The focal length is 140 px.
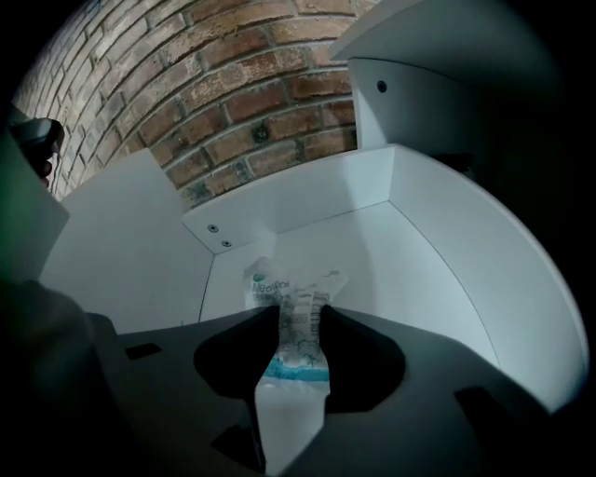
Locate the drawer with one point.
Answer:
(447, 269)

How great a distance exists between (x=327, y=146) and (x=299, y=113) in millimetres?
88

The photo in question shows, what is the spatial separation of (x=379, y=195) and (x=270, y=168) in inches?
8.63

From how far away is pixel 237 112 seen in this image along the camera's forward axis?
0.192 m

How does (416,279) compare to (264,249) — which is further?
(264,249)

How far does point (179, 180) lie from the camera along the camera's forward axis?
250 millimetres

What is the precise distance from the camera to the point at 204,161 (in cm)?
23.9

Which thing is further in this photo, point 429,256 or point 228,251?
point 228,251

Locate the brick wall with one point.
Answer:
(252,102)

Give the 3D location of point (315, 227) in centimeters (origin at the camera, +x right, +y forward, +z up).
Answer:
(2.2, 18.5, 1.3)

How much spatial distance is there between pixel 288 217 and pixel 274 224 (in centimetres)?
2.1

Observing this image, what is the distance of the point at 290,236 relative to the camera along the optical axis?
0.619 ft

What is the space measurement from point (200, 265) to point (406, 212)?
284 mm

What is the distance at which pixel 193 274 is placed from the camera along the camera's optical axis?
0.161 meters

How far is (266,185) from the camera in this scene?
0.490 feet

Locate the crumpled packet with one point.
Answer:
(279,284)

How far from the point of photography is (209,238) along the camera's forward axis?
18.5 cm

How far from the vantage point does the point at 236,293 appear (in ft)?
0.505

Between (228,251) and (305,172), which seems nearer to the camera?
(305,172)

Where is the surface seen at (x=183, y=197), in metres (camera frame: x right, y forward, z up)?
(-0.278, 0.280, 0.097)
